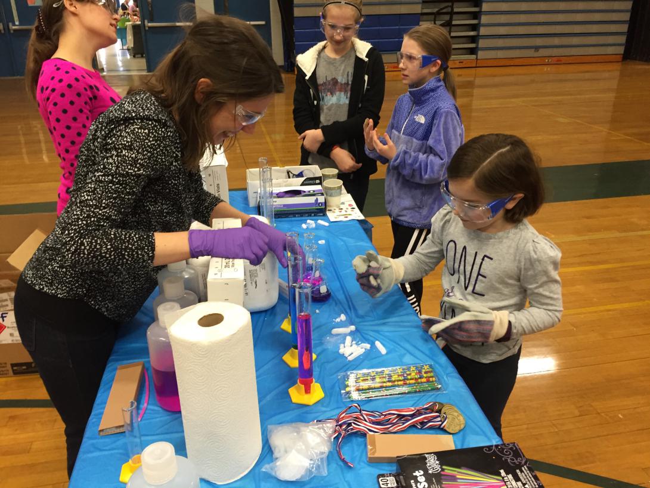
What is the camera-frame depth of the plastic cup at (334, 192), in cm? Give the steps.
Edges: (332, 178), (332, 209)
True span across the line of sight ≈ 14.1 cm
Span in pixels = 209 - 178 = 31 px
Focal length ≈ 500 px
Distance = focal length × true span / span in pixels = 500 × 14.1 / 31 = 227.4 cm
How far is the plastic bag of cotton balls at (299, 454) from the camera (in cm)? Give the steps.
Edges: (267, 437), (333, 437)
True span across the line of sight ≈ 13.6 cm
Span in pixels = 333 - 267 = 66 px
Distance = focal length × true span / span in pixels = 500 × 13.6 / 66 = 103.0 cm
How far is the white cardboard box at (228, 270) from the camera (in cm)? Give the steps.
Edges: (228, 218), (225, 302)
True span across the line of sight ≈ 21.0 cm
Span in pixels = √((228 - 225)² + (302 - 218)²) = 84 px
Distance = focal length × true span / span in pixels = 500 × 21.0 / 84 = 125.0 cm
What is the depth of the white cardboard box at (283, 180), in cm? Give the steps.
Edges: (246, 180), (321, 175)
True span across the line of sight ≈ 35.4 cm
Span in pixels = √((321 - 246)² + (180 - 175)²) = 75 px
Distance = focal length × true span / span in pixels = 500 × 35.4 / 75 = 236.0 cm
